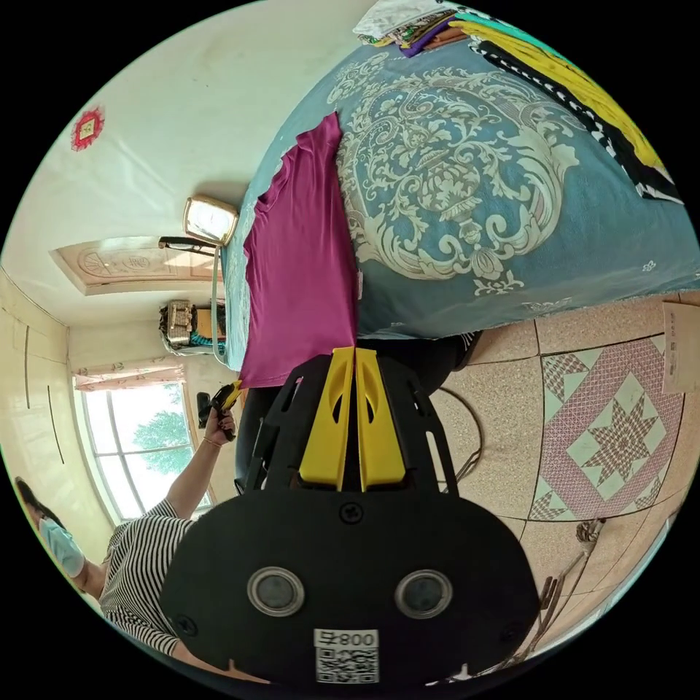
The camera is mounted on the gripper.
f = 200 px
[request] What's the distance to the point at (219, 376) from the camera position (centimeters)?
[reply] 344.9 centimeters.
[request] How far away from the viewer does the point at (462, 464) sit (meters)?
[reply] 0.757 meters.
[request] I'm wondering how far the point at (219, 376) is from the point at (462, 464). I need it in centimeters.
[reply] 406.8 centimeters.
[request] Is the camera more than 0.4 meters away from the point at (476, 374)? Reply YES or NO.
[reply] YES.
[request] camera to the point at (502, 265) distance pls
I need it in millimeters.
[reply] 167 millimeters.
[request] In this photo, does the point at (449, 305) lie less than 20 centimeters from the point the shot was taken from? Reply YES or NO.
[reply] NO.
